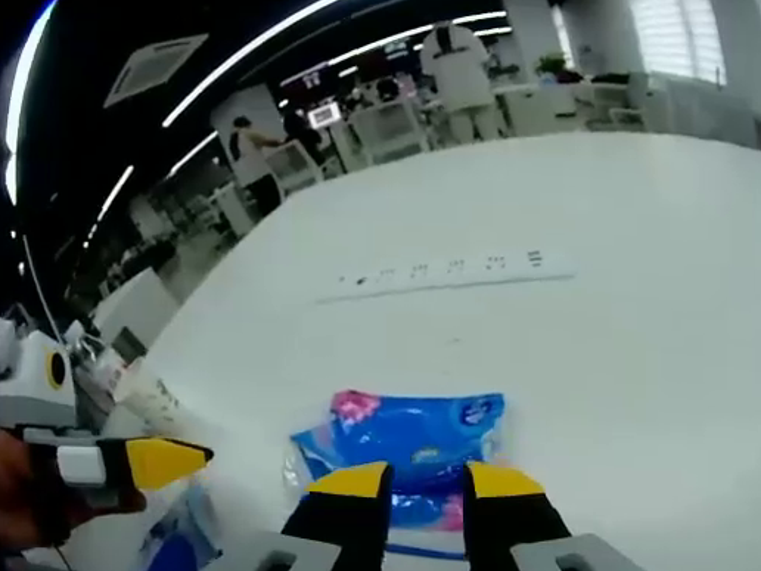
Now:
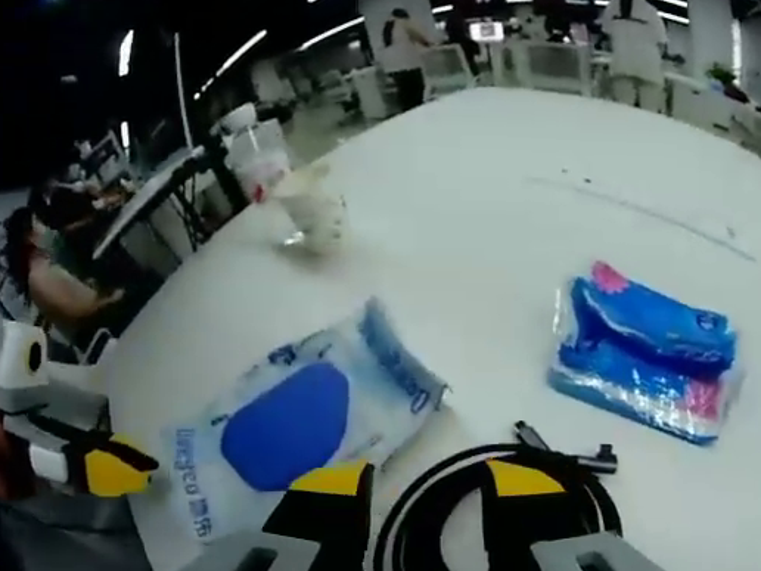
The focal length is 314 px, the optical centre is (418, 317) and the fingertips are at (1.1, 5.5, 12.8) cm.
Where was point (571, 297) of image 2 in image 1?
[300, 452]
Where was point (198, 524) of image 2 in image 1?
out of view
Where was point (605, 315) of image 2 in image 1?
[329, 463]
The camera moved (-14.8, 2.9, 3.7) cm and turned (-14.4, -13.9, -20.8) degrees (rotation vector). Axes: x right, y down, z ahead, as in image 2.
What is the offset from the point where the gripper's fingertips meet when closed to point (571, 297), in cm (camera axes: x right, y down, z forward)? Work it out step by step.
Match in image 1: (300, 452)
Lens distortion: too large to triangulate
Estimated depth ≈ 18.3 cm
Right of the camera ≈ 9.8 cm
Down from the camera ≈ -1.3 cm
From the fingertips = (right, down, depth) - fingertips = (9.8, -1.3, 18.3) - (1.1, 5.5, 12.8) = (8.7, -6.8, 5.5) cm
Between the fingers? no
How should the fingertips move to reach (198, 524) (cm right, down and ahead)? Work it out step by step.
Match in image 1: out of view, so can't triangulate
Estimated depth ≈ 13.9 cm
Right of the camera ≈ -15.2 cm
Down from the camera ≈ 14.3 cm
From the fingertips = (right, down, depth) - fingertips = (-15.2, 14.3, 13.9) - (1.1, 5.5, 12.8) = (-16.3, 8.8, 1.1) cm
Between the fingers? no
